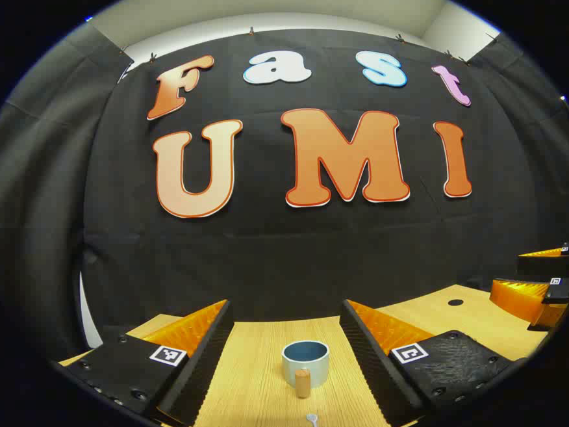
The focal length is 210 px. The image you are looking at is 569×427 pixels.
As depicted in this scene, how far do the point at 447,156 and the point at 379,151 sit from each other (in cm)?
26.1

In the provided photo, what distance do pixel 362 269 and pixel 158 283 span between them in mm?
576

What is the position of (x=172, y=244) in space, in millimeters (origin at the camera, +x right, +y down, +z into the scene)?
(-306, 97, 503)

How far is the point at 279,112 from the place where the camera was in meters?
0.488

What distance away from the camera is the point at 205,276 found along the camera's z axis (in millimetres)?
497

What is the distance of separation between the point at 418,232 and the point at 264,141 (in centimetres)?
50.2

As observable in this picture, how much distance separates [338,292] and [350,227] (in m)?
0.192

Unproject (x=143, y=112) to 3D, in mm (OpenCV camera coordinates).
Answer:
(-492, -396, 515)

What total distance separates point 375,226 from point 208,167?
1.510ft

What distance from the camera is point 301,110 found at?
0.486 metres

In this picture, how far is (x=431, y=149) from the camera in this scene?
1.612ft

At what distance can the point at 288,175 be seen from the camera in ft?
1.605

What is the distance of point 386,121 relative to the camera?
48.6cm

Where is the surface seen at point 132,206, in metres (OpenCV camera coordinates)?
(-0.463, -0.023, 0.512)

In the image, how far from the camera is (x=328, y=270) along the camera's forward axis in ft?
1.604

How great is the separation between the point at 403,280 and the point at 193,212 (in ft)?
1.987

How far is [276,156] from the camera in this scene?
1.605ft

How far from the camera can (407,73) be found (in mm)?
489
